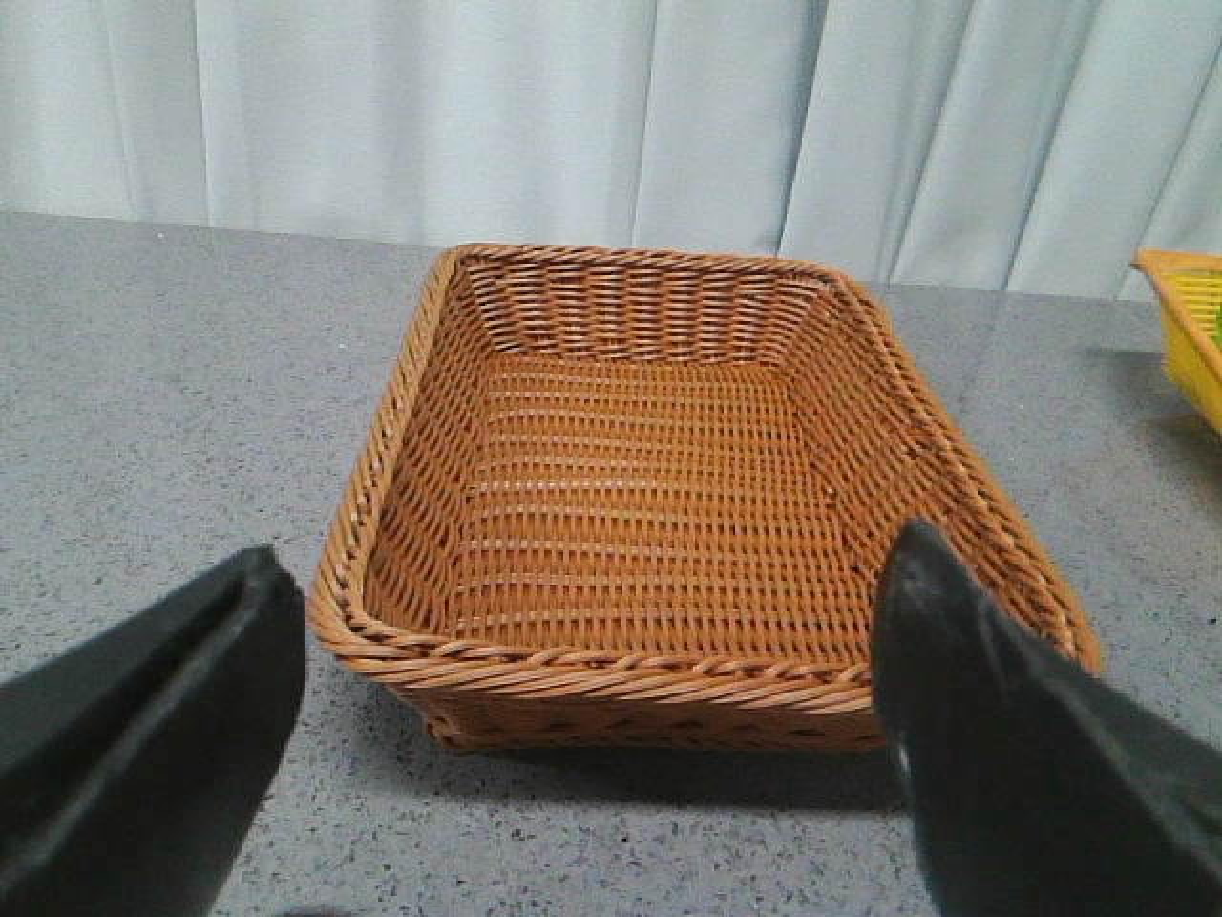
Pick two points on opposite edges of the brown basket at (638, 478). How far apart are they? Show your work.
True size ~ 24.2 cm
Edges: (344, 496), (1003, 496)
Size in pixels = 1003 - 344 = 659 px
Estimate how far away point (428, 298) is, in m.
0.470
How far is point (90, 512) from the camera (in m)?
0.401
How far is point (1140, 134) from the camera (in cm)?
68.3
